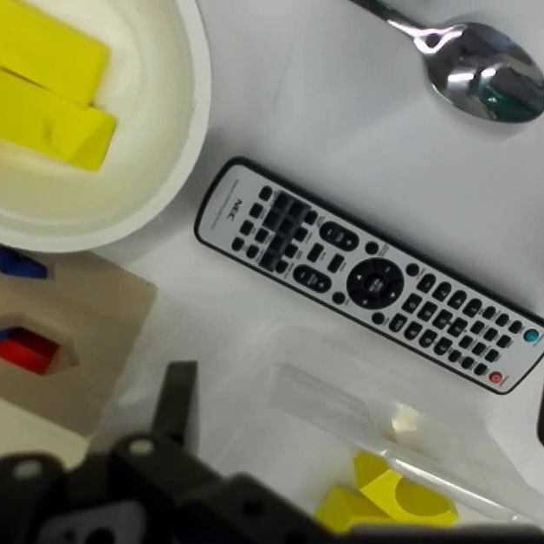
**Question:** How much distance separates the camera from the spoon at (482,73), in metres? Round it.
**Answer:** about 0.29 m

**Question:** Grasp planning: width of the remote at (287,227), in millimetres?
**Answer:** about 48 mm

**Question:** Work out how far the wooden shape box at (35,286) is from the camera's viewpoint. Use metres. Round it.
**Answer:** about 0.31 m

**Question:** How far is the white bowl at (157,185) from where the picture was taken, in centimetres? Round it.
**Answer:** about 28 cm

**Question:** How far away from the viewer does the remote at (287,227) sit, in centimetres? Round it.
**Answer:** about 33 cm

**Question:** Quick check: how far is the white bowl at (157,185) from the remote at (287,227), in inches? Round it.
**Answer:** about 3 in

